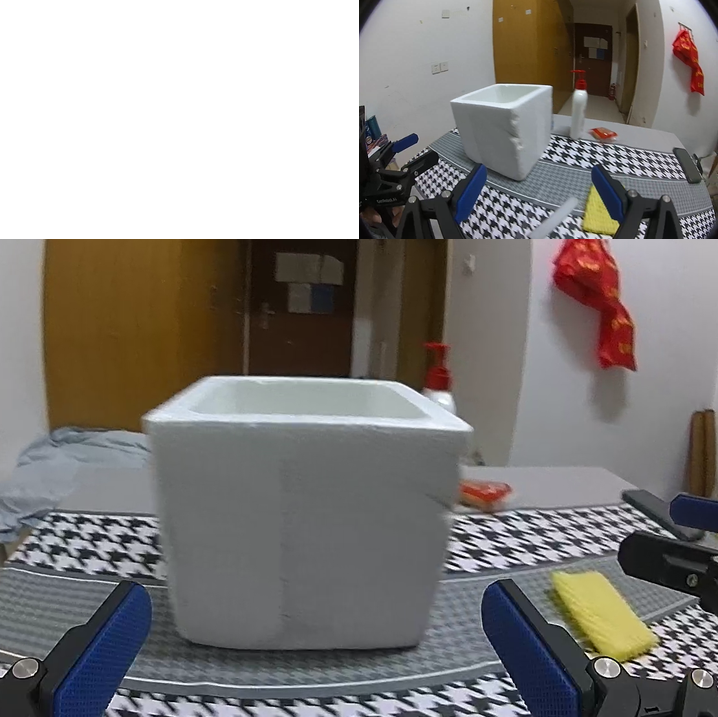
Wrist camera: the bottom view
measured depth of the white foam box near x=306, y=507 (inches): 8
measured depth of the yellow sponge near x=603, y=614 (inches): 10
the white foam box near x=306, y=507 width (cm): 17
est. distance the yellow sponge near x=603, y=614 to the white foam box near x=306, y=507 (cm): 28
